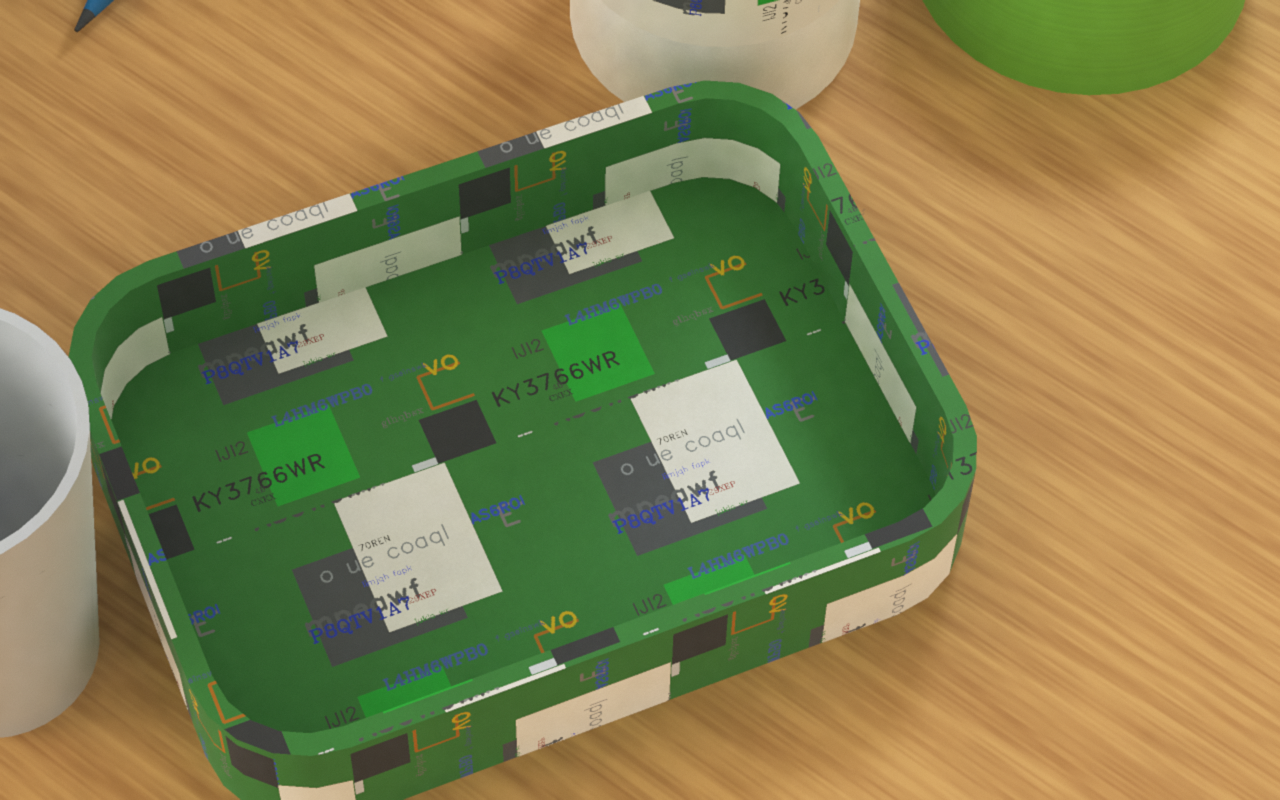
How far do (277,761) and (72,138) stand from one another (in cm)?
23.6

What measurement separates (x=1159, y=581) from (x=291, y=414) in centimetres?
24.7

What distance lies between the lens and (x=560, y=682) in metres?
0.861

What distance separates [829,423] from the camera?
3.084 feet

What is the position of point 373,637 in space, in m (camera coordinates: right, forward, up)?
(-0.072, 0.903, -0.064)

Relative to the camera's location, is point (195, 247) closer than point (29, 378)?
No

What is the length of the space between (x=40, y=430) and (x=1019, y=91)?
1.062 ft

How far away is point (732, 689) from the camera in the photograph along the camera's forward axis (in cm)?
90.0

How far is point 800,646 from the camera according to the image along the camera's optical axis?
2.964 feet

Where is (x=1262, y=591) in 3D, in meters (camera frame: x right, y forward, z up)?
(0.171, 0.917, -0.053)

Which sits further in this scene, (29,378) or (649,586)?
(649,586)

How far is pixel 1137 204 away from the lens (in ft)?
3.229

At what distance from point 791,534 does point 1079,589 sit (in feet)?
0.264

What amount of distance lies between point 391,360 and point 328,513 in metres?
0.052

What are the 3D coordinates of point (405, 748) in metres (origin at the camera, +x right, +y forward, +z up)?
(-0.060, 0.856, -0.090)

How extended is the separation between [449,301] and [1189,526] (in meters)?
0.220

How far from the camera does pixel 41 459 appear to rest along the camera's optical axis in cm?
86.5

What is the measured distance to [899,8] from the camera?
1.021m

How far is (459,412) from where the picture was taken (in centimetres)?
94.0

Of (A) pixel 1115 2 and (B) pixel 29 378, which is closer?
(B) pixel 29 378

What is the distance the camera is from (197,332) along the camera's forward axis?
946 millimetres
